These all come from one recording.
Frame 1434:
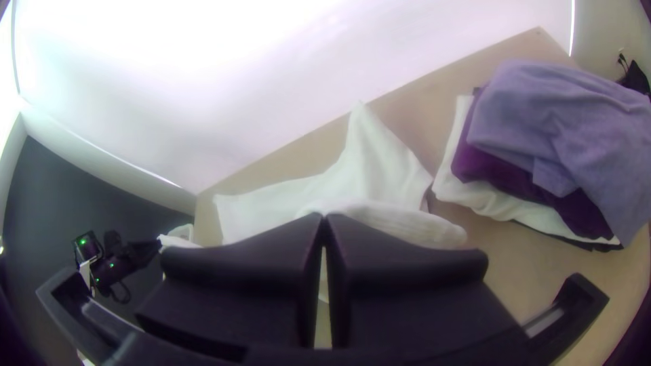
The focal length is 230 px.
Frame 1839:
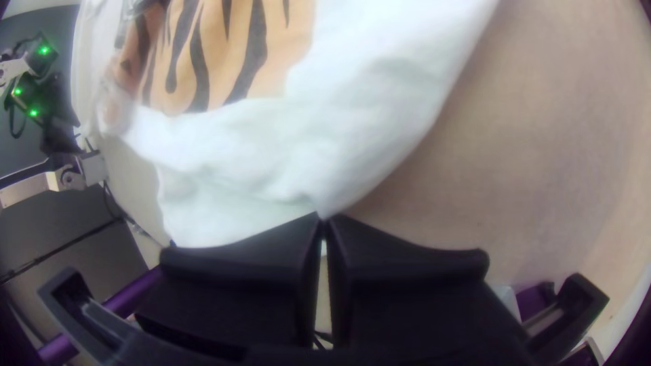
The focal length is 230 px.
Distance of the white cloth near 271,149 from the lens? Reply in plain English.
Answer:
The picture puts the white cloth near 271,149 at a depth of 0.114 meters.
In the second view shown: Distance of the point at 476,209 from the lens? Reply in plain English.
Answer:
The estimated depth of the point at 476,209 from the camera is 0.100 meters.
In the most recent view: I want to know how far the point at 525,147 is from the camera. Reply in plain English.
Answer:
Looking through the camera, the point at 525,147 is about 0.082 meters away.
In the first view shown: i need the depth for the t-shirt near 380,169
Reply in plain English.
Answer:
The t-shirt near 380,169 sits 0.352 meters from the camera.
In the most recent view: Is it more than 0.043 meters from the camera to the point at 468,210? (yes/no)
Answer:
Yes
